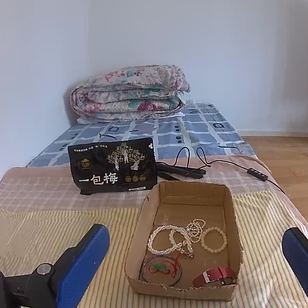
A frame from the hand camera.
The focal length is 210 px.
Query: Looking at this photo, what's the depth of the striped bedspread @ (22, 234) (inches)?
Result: Its depth is about 16.6 in.
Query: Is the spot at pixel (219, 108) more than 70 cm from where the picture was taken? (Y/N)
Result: Y.
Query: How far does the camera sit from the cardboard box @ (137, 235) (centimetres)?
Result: It's 34.6 cm away.
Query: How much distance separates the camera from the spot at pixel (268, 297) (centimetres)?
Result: I'd say 23.8 cm.
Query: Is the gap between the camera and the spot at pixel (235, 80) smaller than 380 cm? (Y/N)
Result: Y.
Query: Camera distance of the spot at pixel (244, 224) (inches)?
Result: It's 15.7 in away.
